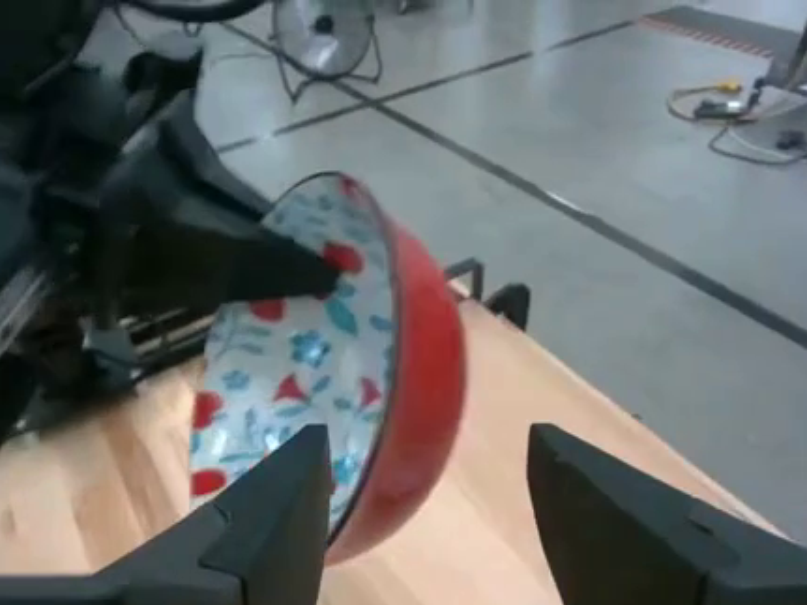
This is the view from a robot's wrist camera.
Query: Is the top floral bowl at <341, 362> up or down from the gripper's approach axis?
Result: Down.
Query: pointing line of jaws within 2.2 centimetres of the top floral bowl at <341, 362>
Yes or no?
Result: No.
